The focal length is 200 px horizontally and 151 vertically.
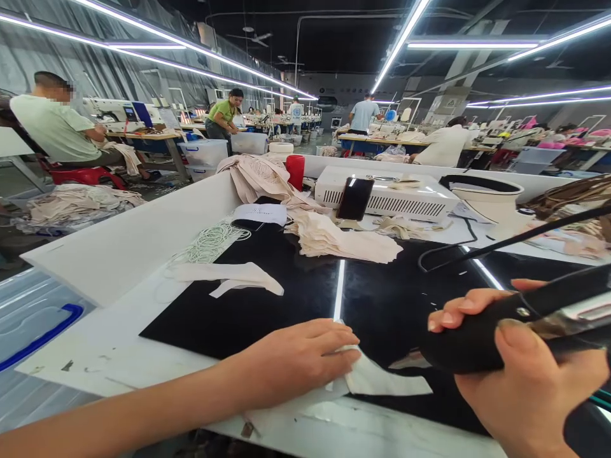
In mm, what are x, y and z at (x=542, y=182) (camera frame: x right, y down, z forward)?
(779, -203, 691)

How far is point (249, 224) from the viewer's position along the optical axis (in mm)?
488

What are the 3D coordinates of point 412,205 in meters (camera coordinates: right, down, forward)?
(0.311, -0.091, 0.594)

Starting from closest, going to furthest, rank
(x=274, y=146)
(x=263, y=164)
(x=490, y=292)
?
(x=490, y=292) < (x=263, y=164) < (x=274, y=146)

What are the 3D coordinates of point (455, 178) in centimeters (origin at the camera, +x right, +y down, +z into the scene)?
(49.6, -22.4, 68.3)

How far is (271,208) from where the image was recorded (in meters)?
0.517

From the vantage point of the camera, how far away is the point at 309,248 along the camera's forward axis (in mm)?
404

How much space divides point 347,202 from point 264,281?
377mm

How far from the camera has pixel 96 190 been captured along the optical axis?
3.804 ft

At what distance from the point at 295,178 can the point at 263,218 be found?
0.277 m

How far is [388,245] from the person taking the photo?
46.0 centimetres

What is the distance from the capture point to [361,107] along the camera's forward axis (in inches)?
139.21

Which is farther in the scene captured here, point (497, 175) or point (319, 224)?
point (497, 175)

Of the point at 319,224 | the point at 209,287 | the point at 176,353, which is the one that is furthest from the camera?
the point at 319,224

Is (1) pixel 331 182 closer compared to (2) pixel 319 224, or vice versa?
(2) pixel 319 224

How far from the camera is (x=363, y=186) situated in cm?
56.3

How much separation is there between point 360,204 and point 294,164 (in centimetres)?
28.6

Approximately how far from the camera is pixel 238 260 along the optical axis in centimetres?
61.3

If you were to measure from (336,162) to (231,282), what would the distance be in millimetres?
686

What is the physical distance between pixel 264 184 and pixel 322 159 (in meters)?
0.358

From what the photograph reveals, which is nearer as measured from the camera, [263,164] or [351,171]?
[263,164]

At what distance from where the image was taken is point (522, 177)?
698mm

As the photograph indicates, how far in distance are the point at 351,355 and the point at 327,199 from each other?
500mm
